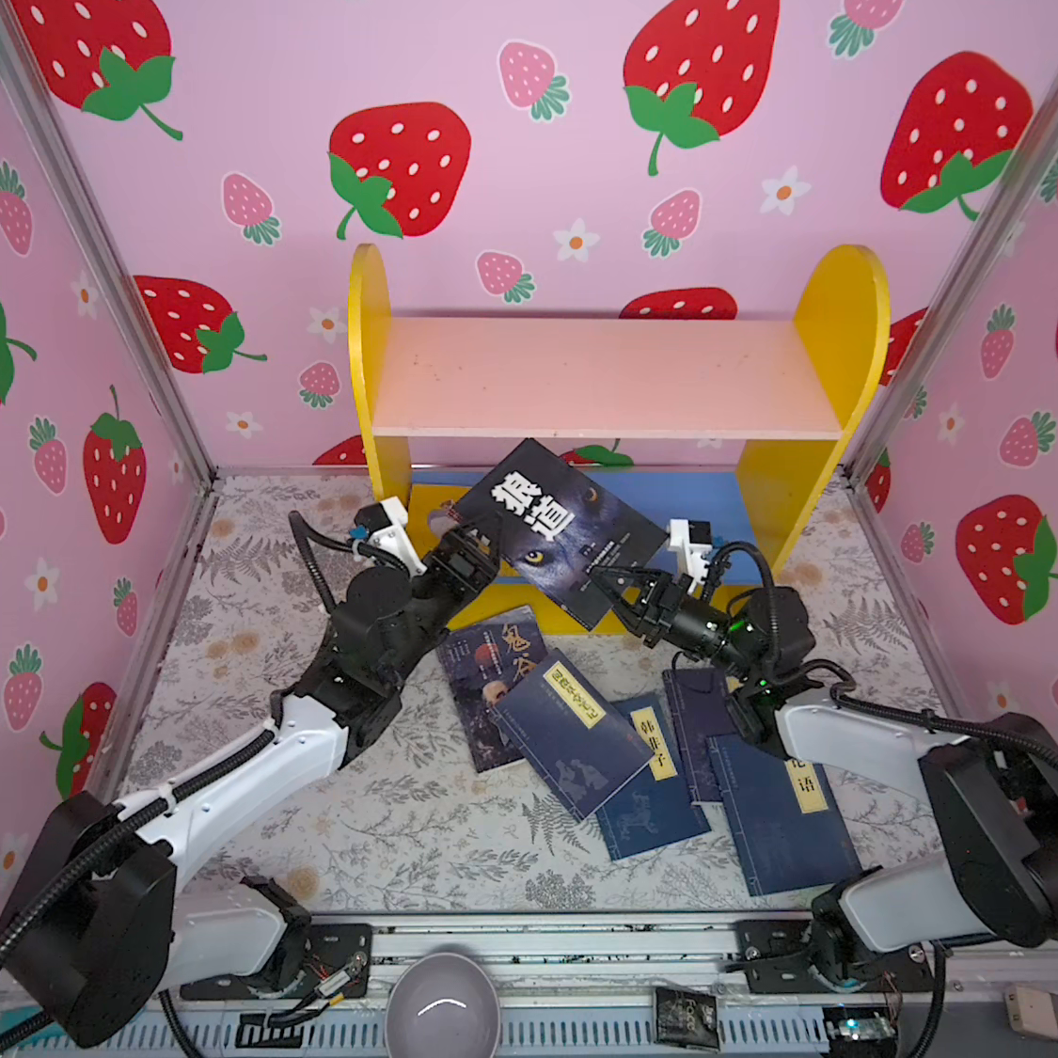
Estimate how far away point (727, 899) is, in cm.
79.8
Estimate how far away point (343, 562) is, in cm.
111.9
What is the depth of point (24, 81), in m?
0.774
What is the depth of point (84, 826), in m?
0.433
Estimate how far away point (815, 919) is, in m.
0.675
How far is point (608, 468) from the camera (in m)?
1.284
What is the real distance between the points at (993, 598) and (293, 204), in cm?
109.1
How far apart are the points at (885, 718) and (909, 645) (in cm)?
54.4
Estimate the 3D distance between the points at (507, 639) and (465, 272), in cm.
53.9
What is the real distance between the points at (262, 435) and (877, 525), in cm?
110.5
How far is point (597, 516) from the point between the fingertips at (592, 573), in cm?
7.1
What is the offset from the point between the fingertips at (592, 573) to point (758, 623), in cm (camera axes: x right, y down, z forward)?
13.9, 4.0, -12.9
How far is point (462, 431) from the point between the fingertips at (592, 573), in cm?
21.7
